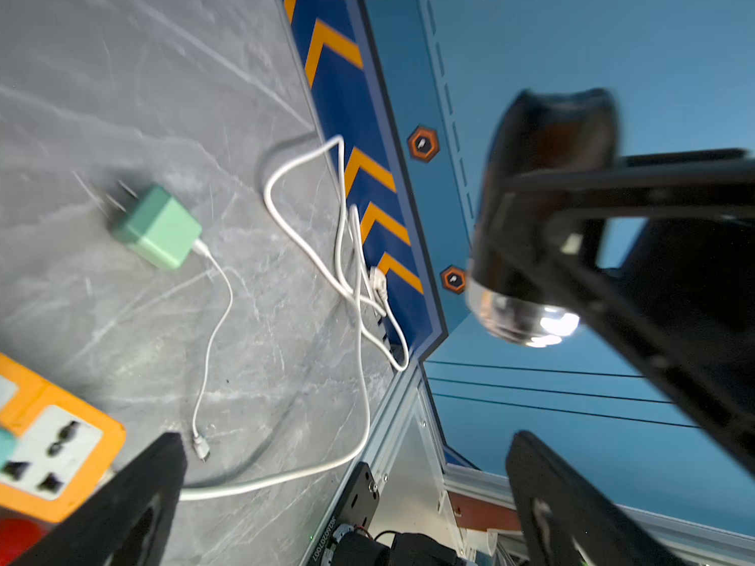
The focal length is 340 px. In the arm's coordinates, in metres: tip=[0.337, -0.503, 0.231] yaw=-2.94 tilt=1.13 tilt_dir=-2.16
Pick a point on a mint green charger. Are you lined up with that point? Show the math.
Mint green charger: pixel (155, 227)
Where the gripper would land, going straight down: (86, 395)
Gap right in the picture ≈ 0.027 m
Gap up in the picture ≈ 0.101 m
Picture right, in the arm's axes = (cos(yaw), sin(yaw)) = (cos(-2.94), sin(-2.94)) = (-0.980, -0.200)
Picture up, in the arm's axes = (-sin(yaw), cos(yaw)) = (0.200, -0.980)
Move = gap right × picture right + gap up × picture up = 0.027 × (-0.980, -0.200) + 0.101 × (0.200, -0.980) = (-0.006, -0.104) m
New position = tip + move = (0.337, -0.503) + (-0.006, -0.104) = (0.331, -0.607) m
Distance to move = √((-0.006)² + (-0.104)²) = 0.104 m
Lined up (within 0.02 m)? 0.104 ≥ 0.02, so no
